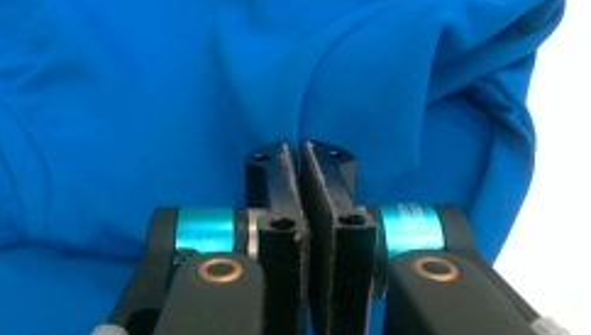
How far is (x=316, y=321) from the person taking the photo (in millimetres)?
91

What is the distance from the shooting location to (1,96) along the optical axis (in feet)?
0.46

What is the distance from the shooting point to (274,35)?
15.2 cm

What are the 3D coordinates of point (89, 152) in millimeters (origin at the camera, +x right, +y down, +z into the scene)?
(-50, -4, 125)

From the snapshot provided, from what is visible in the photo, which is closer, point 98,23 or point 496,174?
point 496,174

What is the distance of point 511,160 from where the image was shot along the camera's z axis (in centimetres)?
13.0

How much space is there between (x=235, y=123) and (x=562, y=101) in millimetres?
89

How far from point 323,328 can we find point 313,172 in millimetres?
28

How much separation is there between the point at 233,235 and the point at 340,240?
17mm

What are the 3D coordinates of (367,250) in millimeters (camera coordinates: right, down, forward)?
(11, 13, 83)

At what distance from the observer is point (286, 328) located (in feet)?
0.28

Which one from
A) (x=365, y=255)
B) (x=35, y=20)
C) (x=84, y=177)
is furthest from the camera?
(x=35, y=20)

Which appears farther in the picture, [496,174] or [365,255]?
[496,174]

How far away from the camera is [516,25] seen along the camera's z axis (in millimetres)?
142

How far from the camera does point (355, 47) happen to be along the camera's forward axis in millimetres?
137

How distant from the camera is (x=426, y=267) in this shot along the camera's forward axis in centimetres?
7.5

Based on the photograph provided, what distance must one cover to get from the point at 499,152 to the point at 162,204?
0.08 m

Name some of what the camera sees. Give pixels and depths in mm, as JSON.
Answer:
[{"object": "folded cloth", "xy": [294, 96], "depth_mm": 130}]
